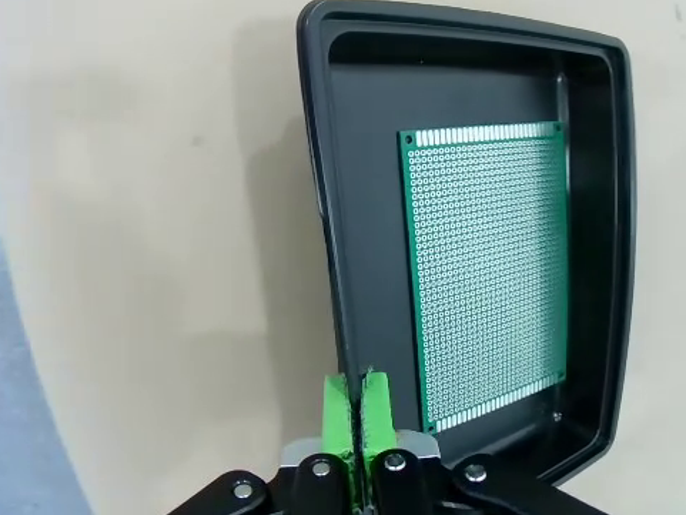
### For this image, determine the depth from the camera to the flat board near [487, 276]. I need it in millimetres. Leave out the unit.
181

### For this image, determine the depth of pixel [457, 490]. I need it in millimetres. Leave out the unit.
96

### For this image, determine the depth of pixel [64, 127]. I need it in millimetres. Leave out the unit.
153

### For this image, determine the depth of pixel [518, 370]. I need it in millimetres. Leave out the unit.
196

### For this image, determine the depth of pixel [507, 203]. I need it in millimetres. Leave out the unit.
178

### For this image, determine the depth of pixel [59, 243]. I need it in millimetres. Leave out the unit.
160

